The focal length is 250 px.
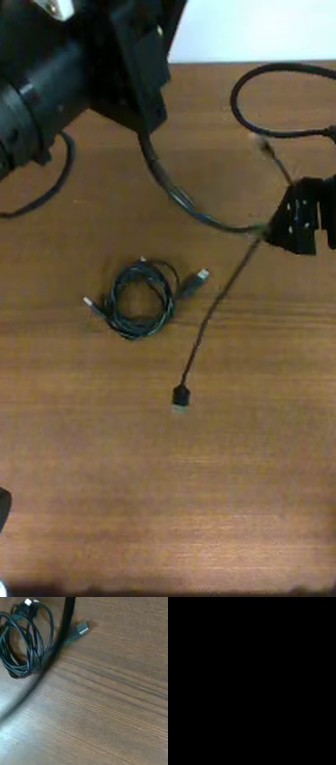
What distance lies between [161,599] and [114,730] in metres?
0.157

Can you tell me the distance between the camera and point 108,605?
0.982 feet

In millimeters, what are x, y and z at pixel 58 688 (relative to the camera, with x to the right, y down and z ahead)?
(-35, 10, 337)

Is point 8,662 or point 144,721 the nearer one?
point 144,721

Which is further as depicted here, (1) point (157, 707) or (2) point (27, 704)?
(2) point (27, 704)

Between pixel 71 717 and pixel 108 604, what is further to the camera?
pixel 71 717

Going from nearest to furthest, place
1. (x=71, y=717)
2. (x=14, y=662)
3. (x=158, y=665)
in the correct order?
(x=158, y=665) → (x=71, y=717) → (x=14, y=662)

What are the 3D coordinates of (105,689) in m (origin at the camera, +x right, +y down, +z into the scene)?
(0.025, 0.010, 0.312)

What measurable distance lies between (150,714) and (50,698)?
5.19 inches

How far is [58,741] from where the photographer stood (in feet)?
1.136

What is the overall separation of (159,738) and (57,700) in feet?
0.440

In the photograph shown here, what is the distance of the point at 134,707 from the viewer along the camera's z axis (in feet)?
0.986

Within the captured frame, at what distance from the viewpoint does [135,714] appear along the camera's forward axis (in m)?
0.301

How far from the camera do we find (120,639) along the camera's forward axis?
0.298 m

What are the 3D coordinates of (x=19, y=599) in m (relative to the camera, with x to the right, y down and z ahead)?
(-0.091, -0.115, 0.347)

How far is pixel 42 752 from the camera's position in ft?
1.180

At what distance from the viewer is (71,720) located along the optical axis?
0.335m

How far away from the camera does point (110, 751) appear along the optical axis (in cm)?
31.9

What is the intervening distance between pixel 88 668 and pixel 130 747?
0.107m

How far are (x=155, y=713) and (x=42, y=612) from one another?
0.629 feet

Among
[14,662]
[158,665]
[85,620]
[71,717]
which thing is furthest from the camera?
[14,662]

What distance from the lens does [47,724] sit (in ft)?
1.152

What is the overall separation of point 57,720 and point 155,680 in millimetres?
138
